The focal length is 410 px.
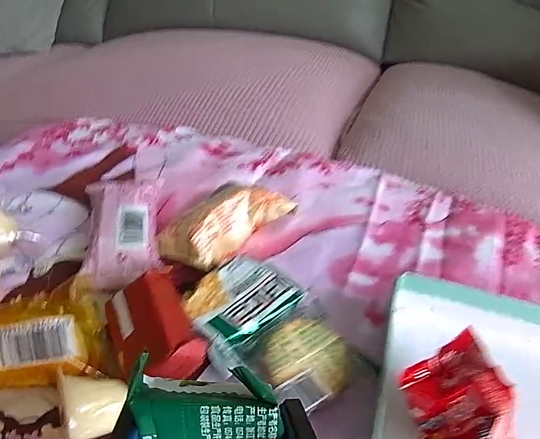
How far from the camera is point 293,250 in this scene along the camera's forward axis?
0.998 feet

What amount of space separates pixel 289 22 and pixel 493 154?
61.9cm

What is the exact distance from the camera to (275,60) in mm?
719

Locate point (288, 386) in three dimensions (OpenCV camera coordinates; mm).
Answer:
(11, 82, 191)

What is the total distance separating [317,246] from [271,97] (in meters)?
0.331

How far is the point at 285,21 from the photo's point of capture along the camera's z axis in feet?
2.926

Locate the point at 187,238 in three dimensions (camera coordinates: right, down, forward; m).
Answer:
(-0.055, 0.012, 0.269)

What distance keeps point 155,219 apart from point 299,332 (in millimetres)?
140

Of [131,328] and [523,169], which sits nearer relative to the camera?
[131,328]

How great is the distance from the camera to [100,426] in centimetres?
17.3

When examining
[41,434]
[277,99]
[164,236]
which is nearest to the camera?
[41,434]

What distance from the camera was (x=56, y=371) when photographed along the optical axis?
0.192m

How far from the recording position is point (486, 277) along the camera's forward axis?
284 mm

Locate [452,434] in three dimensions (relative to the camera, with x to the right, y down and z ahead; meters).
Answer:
(0.092, 0.096, 0.162)

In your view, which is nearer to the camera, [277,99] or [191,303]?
[191,303]

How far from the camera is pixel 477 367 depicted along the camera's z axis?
0.549 ft

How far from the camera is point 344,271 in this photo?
28.7 cm

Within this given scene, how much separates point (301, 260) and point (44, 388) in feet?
0.641

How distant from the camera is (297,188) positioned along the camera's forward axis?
363 mm

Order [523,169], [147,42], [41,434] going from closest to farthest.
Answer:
[41,434]
[523,169]
[147,42]

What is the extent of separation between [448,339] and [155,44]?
851 millimetres

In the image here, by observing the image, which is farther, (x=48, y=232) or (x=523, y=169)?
(x=523, y=169)

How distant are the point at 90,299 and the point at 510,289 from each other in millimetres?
311
